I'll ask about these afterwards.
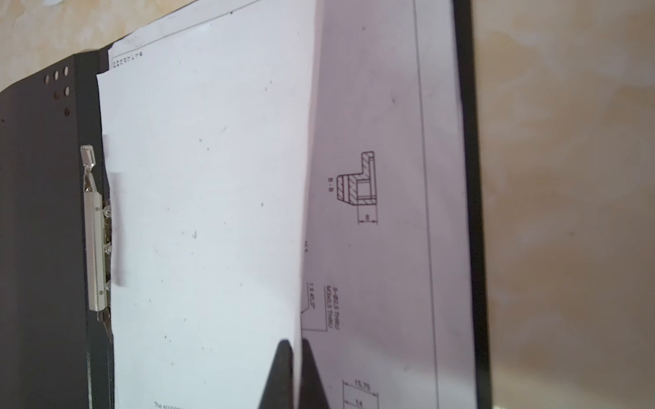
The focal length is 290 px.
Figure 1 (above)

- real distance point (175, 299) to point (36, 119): 0.204 m.
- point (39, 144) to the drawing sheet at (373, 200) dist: 0.281 m.
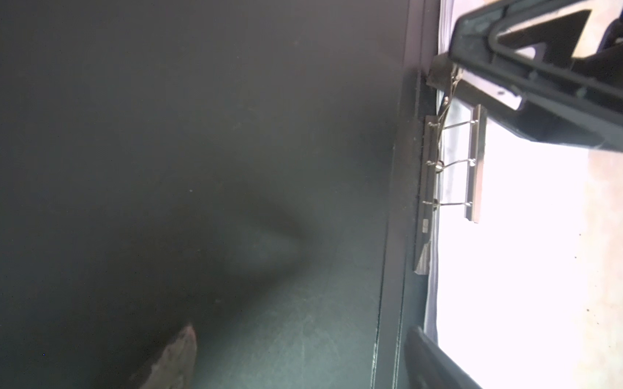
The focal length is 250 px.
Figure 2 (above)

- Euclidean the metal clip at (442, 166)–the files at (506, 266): 0.115 m.
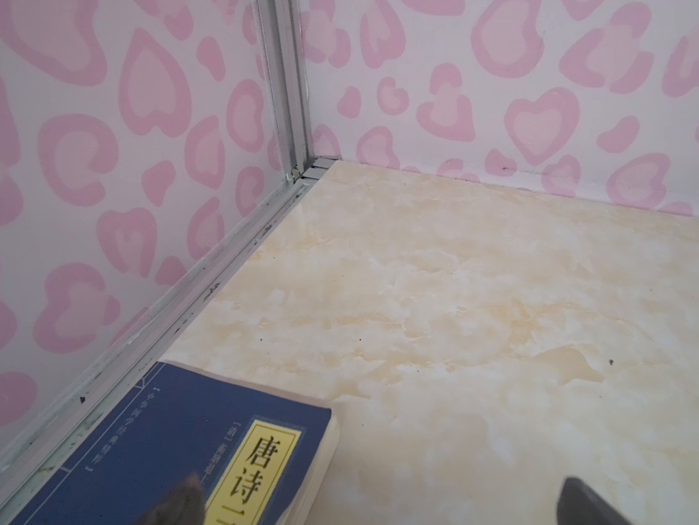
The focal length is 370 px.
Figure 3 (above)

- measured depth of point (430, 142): 0.452 m.
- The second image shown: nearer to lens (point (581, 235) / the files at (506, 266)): The files at (506, 266).
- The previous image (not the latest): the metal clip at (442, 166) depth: 0.166 m.
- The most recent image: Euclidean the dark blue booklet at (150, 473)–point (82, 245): 0.180 m.
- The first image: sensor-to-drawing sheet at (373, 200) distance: 0.122 m.
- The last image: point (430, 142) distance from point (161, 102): 0.283 m.
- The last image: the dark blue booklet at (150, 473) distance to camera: 0.185 m.
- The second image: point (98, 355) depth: 0.079 m.
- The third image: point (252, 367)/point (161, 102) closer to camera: Point (252, 367).
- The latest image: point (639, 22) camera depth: 0.322 m.
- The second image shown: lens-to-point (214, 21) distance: 0.102 m.
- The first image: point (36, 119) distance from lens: 0.214 m.
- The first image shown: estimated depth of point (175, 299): 0.164 m.
